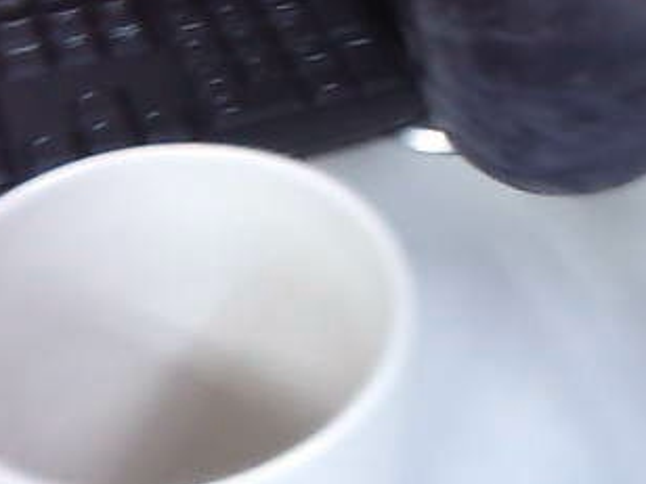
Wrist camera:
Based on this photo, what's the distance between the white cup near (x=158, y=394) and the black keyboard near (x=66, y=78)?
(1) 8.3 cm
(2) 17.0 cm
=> (2)
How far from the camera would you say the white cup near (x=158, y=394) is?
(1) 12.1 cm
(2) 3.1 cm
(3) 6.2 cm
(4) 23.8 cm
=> (4)
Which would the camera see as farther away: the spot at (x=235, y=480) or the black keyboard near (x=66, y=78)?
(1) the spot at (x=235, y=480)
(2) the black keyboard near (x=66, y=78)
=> (2)
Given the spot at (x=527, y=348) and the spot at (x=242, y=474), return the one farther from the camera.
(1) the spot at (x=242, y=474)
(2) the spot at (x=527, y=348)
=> (2)
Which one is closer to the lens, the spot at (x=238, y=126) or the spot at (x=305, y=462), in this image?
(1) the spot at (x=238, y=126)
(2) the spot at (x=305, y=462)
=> (2)
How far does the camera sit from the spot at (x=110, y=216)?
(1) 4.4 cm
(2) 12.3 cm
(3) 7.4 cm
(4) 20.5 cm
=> (4)
